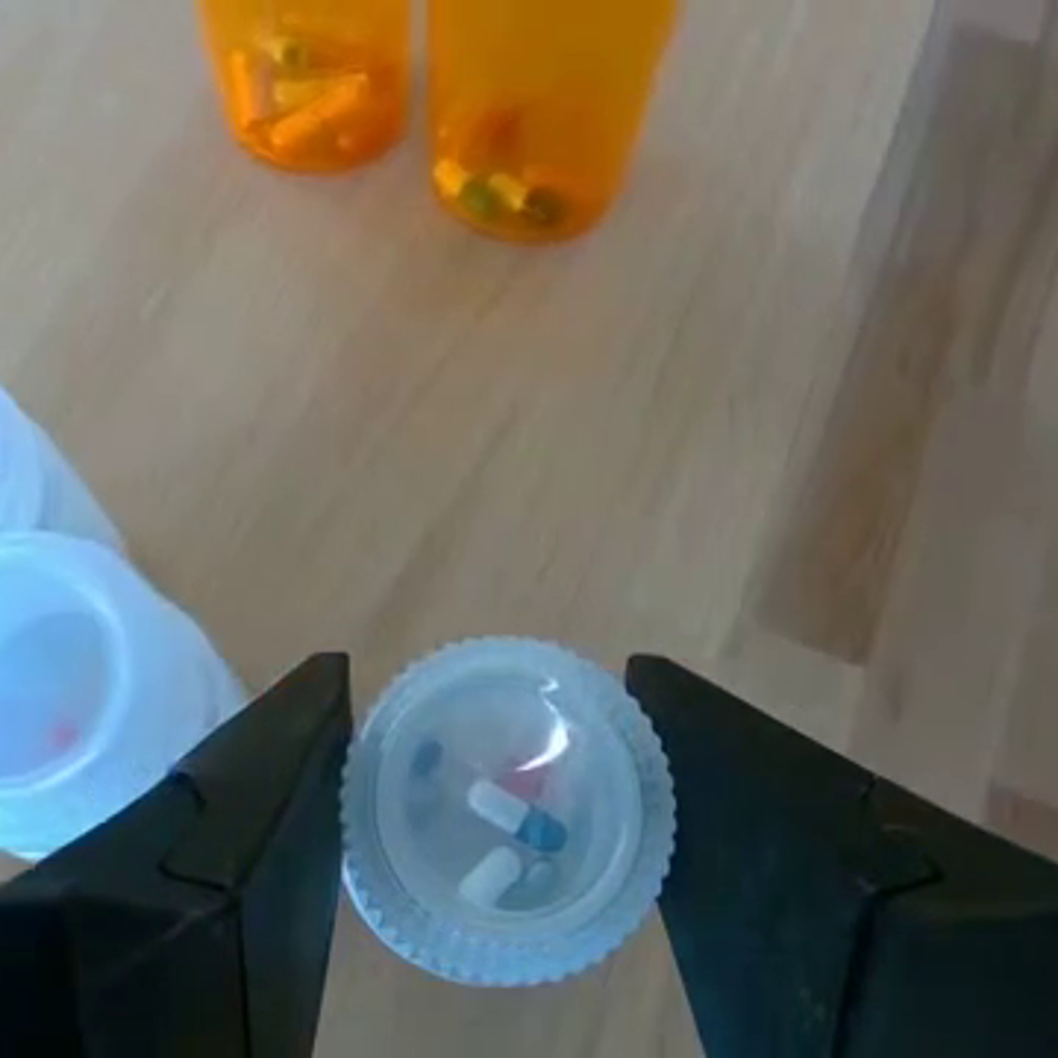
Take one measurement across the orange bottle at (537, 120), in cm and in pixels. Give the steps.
Physical size ~ 3.8 cm
Endpoints: (430, 120), (639, 120)
Size in the image = 639 - 430 = 209 px
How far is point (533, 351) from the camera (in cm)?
17.6
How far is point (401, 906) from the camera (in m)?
0.087
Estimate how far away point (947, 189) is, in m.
0.368
